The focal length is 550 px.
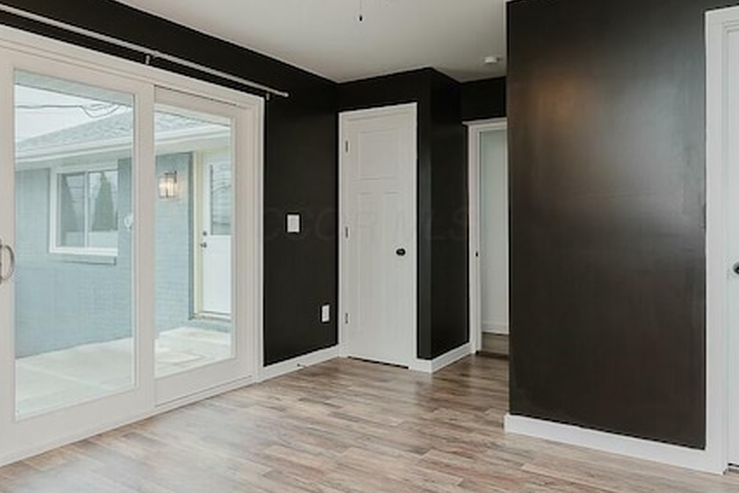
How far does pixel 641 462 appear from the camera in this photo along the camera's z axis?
9.34 ft

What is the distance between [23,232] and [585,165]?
3.00m

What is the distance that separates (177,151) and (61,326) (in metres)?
1.32

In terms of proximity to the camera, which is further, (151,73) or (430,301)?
(430,301)

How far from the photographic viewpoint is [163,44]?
344cm

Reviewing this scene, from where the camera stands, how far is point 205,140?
387 cm

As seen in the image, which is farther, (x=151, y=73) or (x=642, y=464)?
(x=151, y=73)

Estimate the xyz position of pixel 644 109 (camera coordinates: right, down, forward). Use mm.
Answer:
(1429, -714, 2836)

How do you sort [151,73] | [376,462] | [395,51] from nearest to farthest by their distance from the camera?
[376,462]
[151,73]
[395,51]

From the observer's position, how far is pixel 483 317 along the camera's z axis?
20.4 feet

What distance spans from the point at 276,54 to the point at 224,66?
49cm

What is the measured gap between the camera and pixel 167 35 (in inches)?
136

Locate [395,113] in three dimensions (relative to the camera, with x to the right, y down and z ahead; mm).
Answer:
(224, -1160, 4715)

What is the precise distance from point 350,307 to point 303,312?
1.66 ft

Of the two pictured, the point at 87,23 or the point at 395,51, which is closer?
the point at 87,23

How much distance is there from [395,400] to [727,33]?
2.87 metres

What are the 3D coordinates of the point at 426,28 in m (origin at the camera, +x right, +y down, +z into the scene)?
(0.38, -1.45, 3.58)

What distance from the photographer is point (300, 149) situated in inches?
183

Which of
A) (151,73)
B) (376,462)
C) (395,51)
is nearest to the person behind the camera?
(376,462)

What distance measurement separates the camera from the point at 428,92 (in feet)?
14.9

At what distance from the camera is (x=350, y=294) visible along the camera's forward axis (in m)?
5.02

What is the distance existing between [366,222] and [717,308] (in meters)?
2.86

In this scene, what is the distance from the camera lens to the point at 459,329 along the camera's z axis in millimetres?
5098
